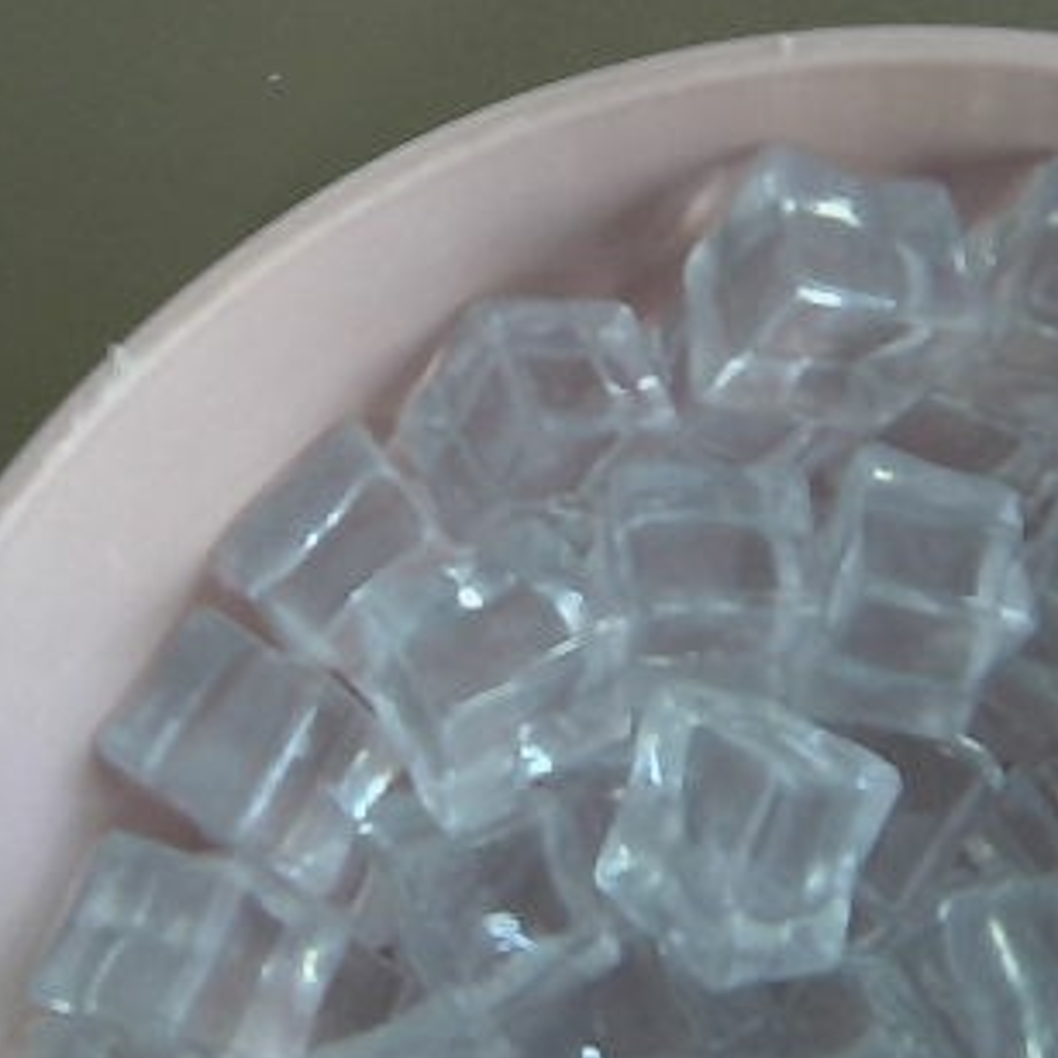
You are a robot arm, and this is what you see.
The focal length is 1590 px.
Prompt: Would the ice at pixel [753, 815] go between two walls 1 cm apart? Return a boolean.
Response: false

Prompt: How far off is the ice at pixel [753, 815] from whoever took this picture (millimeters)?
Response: 173

